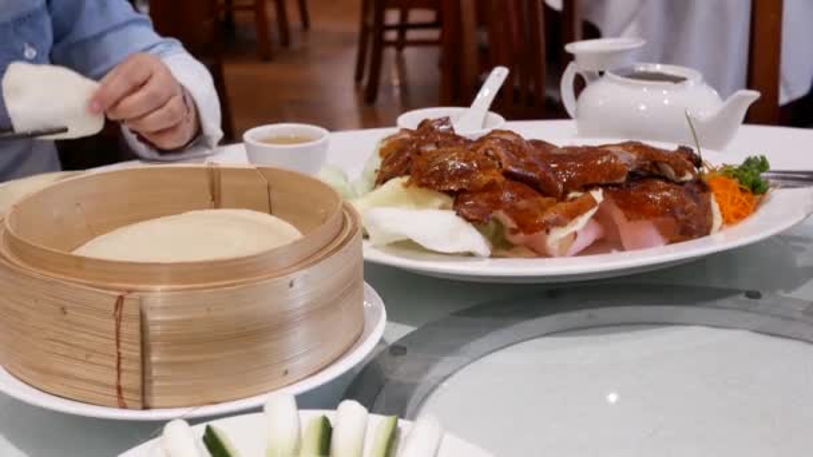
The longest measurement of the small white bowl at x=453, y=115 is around 0.10 m.
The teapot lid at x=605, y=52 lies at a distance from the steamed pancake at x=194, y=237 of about 0.54 m.
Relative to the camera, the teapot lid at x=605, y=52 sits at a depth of 1.31 m.
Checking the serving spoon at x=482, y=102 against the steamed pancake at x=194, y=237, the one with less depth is the steamed pancake.
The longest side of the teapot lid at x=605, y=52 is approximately 0.08 m.
